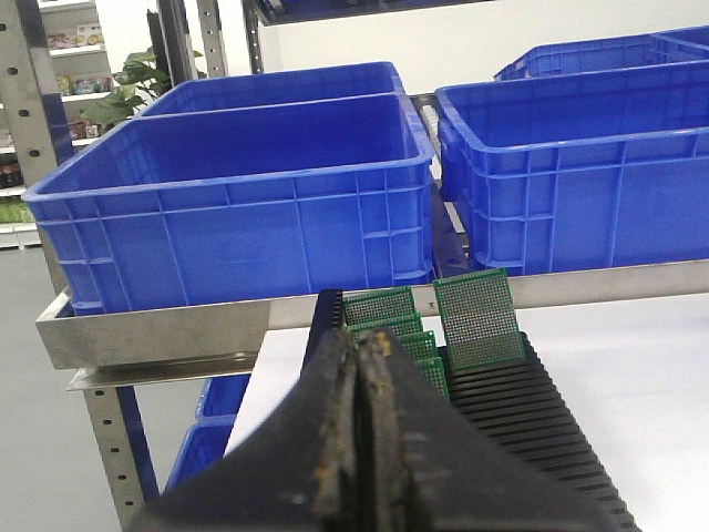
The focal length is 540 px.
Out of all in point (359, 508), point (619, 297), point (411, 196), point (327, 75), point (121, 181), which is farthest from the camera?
point (327, 75)

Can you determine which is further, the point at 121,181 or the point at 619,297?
the point at 121,181

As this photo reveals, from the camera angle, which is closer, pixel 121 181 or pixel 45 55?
pixel 45 55

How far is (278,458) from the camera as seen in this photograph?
2.74 inches

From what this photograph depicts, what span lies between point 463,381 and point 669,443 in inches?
5.69

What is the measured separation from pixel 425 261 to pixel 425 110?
874 millimetres

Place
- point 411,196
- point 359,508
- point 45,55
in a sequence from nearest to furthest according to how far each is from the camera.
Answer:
point 359,508, point 411,196, point 45,55

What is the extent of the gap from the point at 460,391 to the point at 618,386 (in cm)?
14.1

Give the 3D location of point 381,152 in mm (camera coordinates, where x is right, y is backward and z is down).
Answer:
(41, -843, -138)

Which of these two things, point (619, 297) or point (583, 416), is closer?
point (583, 416)

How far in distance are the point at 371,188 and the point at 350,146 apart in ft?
1.003

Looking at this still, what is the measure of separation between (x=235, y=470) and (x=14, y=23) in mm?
741

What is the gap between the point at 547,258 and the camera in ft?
1.940

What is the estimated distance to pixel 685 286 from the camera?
0.594 m

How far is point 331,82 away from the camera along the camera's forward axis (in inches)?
43.34

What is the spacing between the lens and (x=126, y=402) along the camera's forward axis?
2.663ft

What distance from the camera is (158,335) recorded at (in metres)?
0.618

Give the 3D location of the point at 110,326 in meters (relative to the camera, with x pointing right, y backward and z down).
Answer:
(-0.274, -0.611, 0.095)

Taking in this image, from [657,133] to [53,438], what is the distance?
1941 mm

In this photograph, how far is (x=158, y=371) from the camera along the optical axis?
648 millimetres

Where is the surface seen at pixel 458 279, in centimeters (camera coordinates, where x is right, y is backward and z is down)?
(8.4, -44.4, 3.1)

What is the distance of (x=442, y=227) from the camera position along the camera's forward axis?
2.362 ft

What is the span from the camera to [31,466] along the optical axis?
1664 mm
